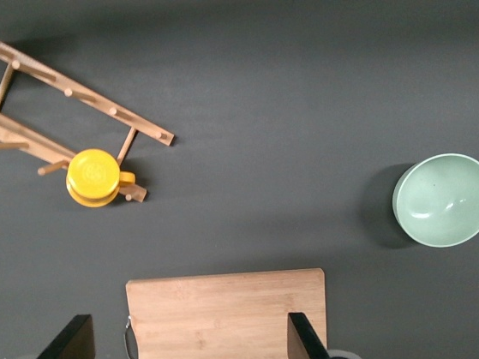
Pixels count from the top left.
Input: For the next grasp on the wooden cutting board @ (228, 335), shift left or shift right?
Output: right
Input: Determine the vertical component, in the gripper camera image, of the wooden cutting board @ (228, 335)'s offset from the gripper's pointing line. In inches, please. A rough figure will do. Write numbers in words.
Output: down: seven inches
